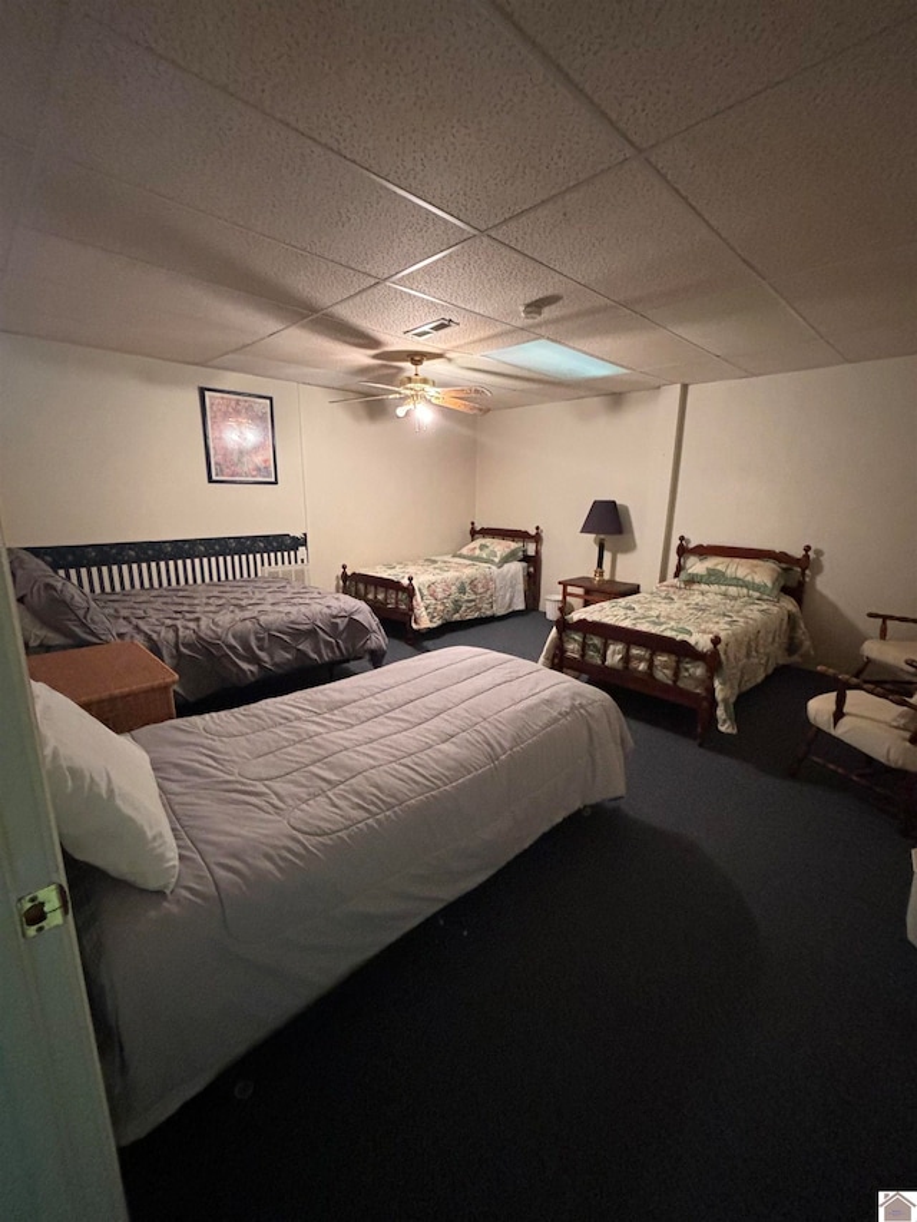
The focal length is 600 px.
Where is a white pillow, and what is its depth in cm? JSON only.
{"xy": [103, 795], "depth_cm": 115.6}
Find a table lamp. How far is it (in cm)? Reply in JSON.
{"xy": [602, 529], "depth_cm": 439.0}
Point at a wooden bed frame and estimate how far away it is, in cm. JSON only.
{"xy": [176, 560], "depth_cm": 380.3}
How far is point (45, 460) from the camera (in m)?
3.217
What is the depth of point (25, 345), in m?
3.064
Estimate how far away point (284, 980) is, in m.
1.249
